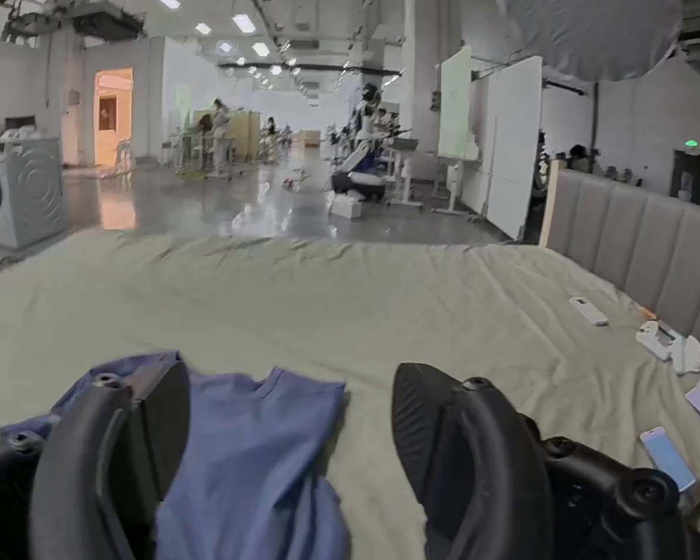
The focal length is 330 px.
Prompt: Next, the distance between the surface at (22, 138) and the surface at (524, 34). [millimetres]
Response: about 3151 millimetres

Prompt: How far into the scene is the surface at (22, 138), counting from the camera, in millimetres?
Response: about 1399 millimetres

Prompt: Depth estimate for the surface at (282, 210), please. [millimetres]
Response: about 3541 millimetres

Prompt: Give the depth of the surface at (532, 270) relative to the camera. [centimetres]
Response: about 108.4 centimetres

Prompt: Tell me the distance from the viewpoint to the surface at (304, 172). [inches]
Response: about 232.0 inches

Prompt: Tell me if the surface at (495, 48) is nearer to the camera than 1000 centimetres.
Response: yes

